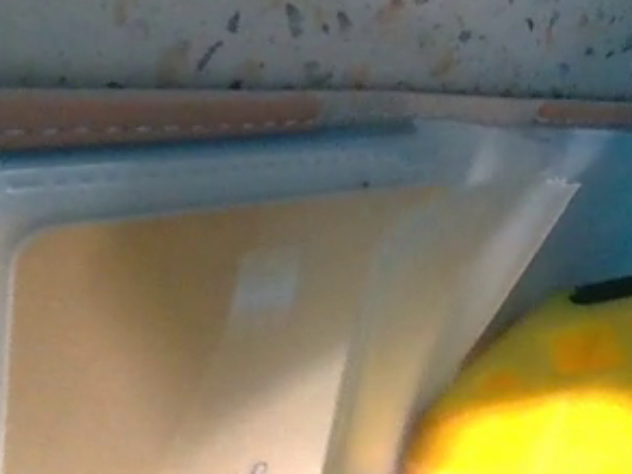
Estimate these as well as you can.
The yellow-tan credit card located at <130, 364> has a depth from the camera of 92 millimetres.
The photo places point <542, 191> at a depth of 131 millimetres.
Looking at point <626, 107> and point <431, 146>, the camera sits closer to point <431, 146>.
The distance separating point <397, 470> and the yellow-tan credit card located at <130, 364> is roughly 59 millimetres.
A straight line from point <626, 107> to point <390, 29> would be 58 millimetres long.
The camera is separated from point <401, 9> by 99 millimetres.
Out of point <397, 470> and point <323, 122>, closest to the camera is point <323, 122>.
